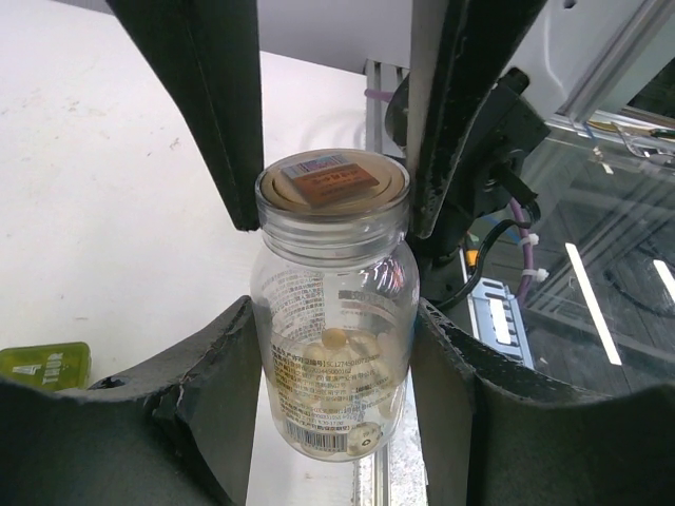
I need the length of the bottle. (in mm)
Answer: 99 millimetres
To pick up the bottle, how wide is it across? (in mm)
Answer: 46 millimetres
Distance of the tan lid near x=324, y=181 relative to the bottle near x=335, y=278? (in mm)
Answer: 24 millimetres
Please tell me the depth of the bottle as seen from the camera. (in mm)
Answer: 102 millimetres
